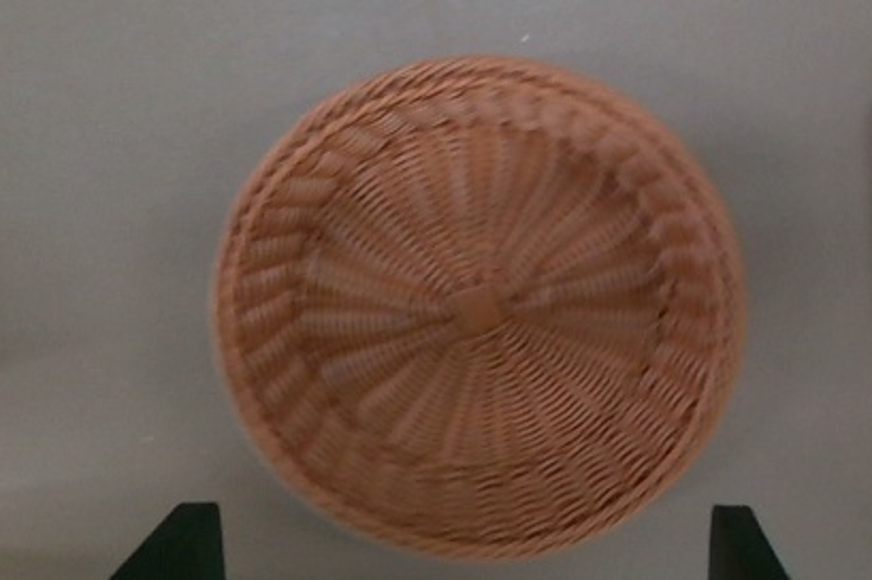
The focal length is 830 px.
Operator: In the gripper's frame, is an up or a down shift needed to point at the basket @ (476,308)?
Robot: Down.
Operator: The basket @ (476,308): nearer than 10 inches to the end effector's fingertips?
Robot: No.
